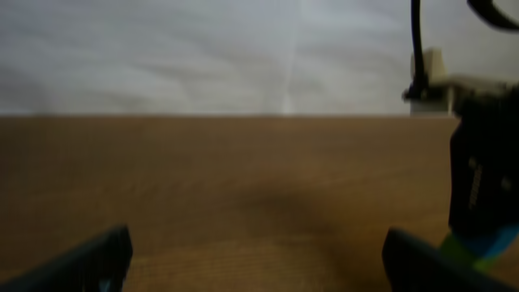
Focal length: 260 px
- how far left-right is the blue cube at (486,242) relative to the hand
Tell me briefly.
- Roughly 17.7 cm right for the blue cube at (486,242).
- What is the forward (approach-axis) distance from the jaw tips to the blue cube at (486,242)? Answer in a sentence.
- The blue cube at (486,242) is 9.1 cm ahead.
